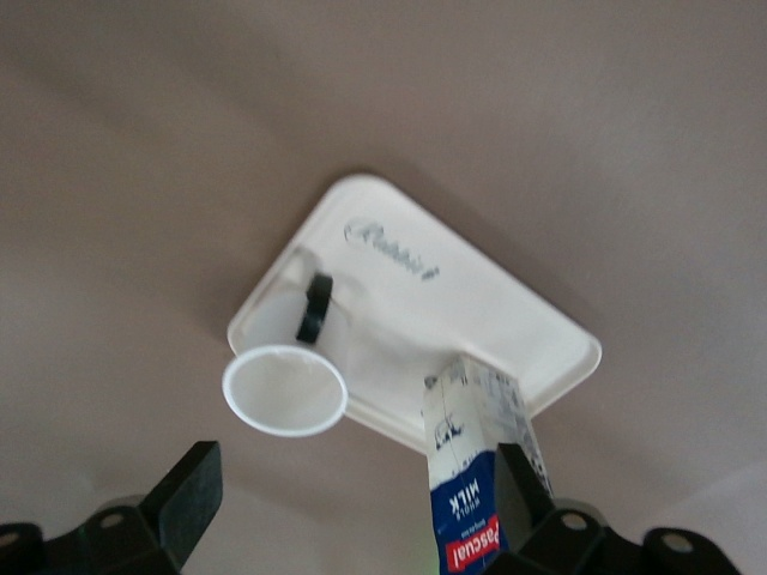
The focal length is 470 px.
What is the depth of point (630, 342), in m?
0.445
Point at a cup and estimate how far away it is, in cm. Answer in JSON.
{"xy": [313, 334], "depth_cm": 34.2}
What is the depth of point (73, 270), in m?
0.391
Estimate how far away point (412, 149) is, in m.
0.341
